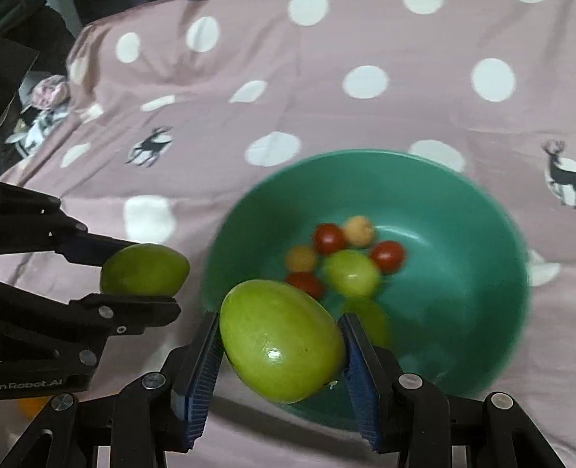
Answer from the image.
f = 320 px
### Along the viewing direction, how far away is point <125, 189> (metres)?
The depth is 0.385 metres.

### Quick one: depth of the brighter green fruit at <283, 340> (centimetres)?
It's about 9.0 centimetres away.

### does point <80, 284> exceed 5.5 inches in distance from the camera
yes

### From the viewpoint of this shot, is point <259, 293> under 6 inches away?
yes

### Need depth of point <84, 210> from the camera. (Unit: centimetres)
I'd say 34.8 centimetres.

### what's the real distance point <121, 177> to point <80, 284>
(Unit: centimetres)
Roughly 17.0 centimetres in a straight line.

